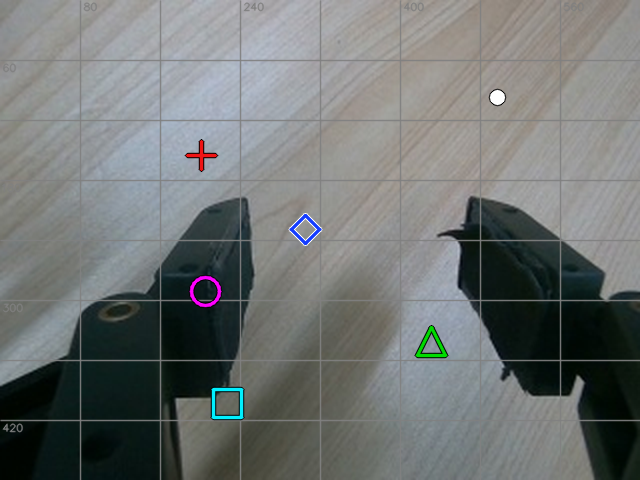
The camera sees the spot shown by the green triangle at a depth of 5 inches.
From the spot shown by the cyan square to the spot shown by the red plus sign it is 3 inches.
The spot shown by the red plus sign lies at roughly 5 inches from the camera.
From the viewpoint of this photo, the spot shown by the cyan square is 4 inches away.
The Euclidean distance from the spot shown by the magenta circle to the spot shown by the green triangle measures 3 inches.
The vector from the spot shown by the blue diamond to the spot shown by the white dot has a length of 3 inches.
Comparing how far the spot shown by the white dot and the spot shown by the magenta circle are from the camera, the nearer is the spot shown by the magenta circle.
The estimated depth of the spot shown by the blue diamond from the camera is 5 inches.
